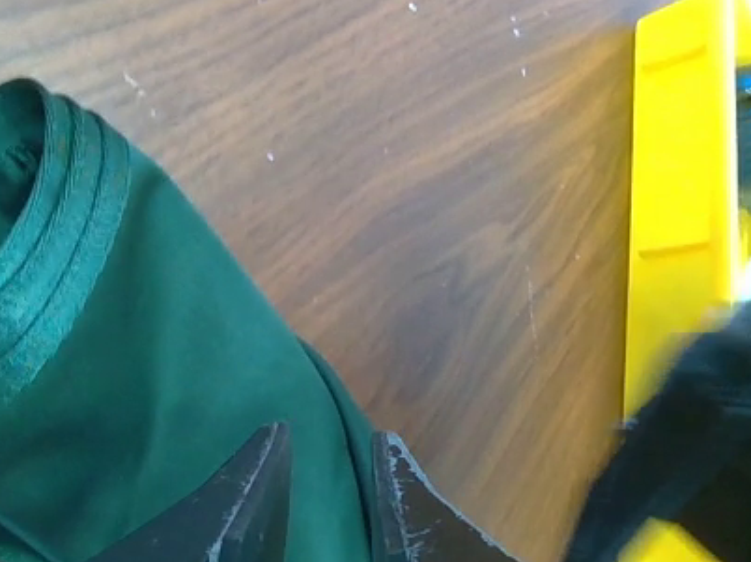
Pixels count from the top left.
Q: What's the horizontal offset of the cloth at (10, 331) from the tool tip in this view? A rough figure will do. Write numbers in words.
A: Seven centimetres to the left
